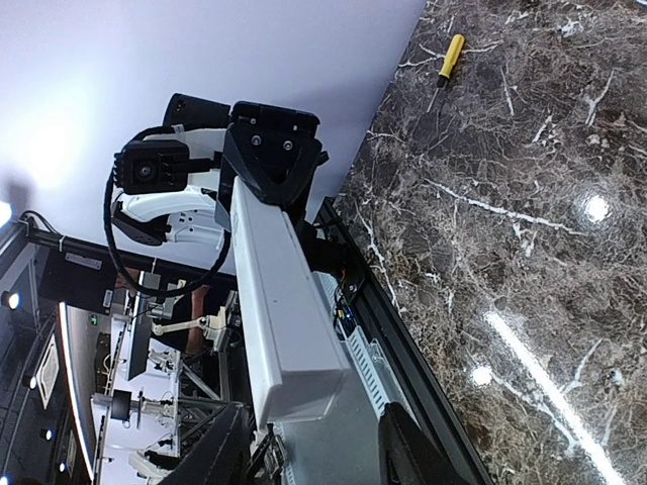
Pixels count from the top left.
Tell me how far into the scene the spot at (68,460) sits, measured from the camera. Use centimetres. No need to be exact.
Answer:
That's 385 centimetres.
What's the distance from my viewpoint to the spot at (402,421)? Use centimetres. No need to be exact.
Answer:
Its depth is about 8 centimetres.
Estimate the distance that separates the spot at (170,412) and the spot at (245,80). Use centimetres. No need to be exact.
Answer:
~330 centimetres
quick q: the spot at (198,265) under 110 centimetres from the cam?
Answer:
yes
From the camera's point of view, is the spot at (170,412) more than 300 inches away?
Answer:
no
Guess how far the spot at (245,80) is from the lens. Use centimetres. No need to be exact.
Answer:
It's 63 centimetres away.
